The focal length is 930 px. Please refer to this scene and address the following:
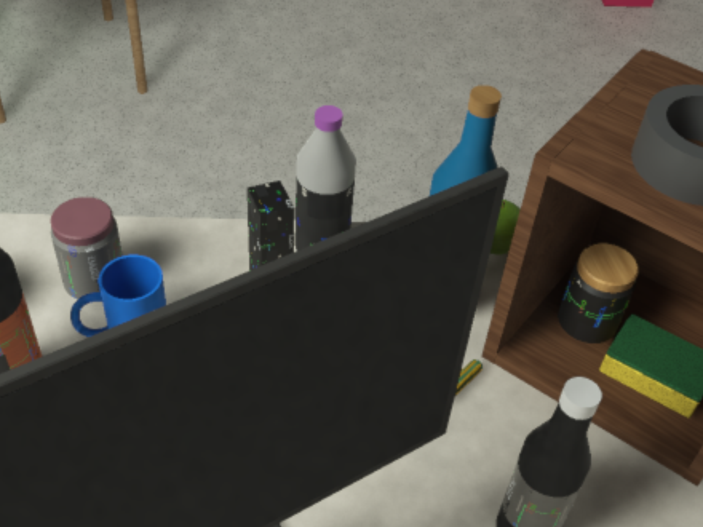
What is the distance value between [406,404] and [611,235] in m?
0.493

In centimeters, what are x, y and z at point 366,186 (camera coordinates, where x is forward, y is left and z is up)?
(233.2, -3.7, 19.3)

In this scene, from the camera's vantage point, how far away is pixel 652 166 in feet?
2.686

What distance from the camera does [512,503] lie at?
2.838ft

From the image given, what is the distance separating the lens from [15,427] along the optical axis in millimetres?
505

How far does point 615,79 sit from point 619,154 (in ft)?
0.385

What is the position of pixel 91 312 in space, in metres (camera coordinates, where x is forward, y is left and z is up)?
(1.077, 0.303, -0.057)

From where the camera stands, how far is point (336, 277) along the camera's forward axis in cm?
58.4

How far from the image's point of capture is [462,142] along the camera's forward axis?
3.092ft

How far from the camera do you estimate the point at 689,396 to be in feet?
3.231

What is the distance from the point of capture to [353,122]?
250.5cm

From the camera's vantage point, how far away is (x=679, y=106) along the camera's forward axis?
33.35 inches
